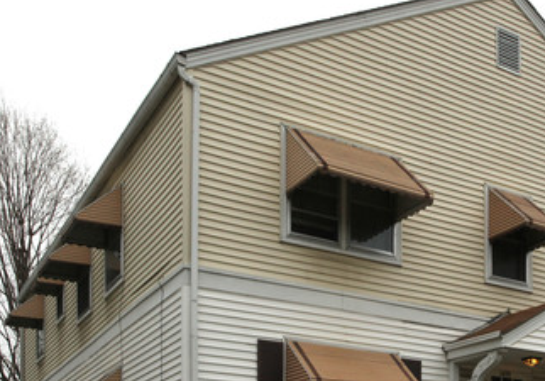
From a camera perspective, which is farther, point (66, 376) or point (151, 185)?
point (66, 376)

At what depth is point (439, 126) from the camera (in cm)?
1678

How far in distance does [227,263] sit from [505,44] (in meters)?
7.51

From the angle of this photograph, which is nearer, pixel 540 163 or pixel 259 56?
pixel 259 56

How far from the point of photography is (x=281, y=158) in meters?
14.8

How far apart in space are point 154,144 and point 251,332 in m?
3.55

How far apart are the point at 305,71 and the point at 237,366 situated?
4.68 m

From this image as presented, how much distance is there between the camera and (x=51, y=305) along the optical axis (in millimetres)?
23612

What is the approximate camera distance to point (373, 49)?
1637 centimetres

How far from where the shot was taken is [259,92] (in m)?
14.9

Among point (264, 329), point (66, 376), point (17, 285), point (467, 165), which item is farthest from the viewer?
point (17, 285)

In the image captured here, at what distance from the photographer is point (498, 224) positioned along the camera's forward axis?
1658 cm

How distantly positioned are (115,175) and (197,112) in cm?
463

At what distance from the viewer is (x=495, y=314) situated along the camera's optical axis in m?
16.5

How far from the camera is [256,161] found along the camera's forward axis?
1459 centimetres

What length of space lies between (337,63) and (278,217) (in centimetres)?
287

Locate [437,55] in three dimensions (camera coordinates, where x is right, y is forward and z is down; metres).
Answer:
(2.83, 17.17, -2.32)

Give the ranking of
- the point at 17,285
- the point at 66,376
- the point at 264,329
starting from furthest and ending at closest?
1. the point at 17,285
2. the point at 66,376
3. the point at 264,329

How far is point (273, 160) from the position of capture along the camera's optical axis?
1475cm

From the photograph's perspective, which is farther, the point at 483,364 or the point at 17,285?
the point at 17,285

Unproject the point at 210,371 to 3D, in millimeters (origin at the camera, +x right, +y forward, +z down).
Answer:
(-829, 13405, 2425)

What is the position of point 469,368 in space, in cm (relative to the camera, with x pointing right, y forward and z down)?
(316, 1575, 285)

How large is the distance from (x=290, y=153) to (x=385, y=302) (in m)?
2.73
